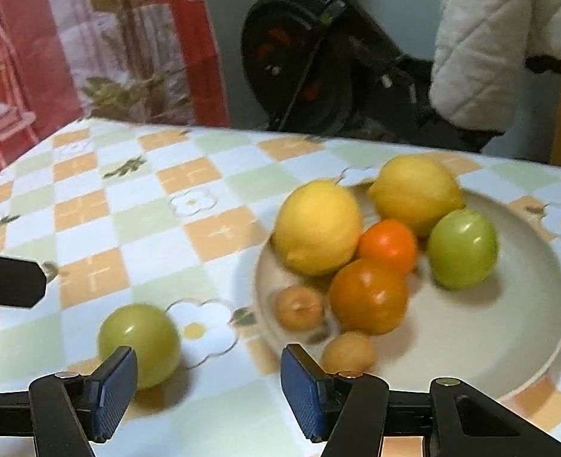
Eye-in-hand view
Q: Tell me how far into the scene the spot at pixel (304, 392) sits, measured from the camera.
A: I'd estimate 10.8 cm.
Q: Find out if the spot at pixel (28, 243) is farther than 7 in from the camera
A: Yes.
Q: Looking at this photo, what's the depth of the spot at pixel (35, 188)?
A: Close to 45.1 cm.
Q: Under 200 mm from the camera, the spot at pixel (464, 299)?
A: No.
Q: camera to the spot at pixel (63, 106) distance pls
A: It's about 90.4 cm away.
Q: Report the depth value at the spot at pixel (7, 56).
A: Depth: 76.6 cm.
